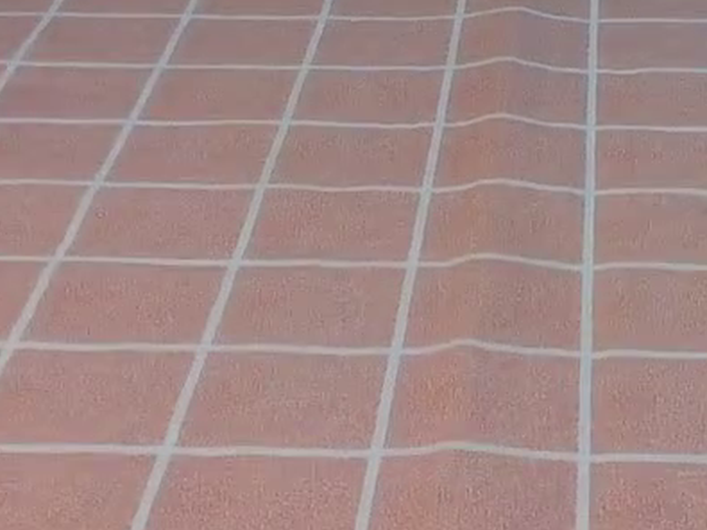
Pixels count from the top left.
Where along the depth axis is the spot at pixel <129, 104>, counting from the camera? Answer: 0.530 metres
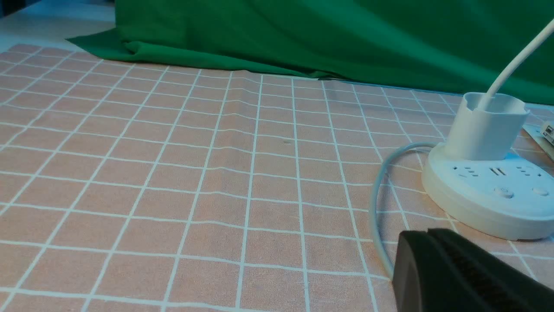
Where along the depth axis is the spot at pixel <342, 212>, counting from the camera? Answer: 0.361 metres
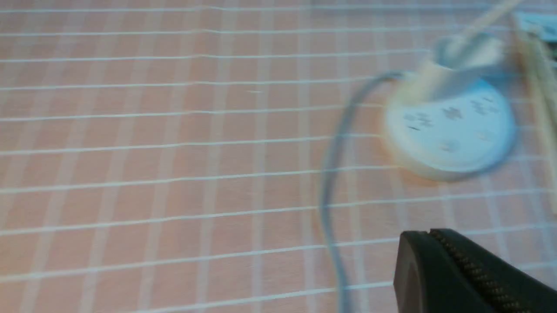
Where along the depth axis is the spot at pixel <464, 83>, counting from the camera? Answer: 0.421 metres
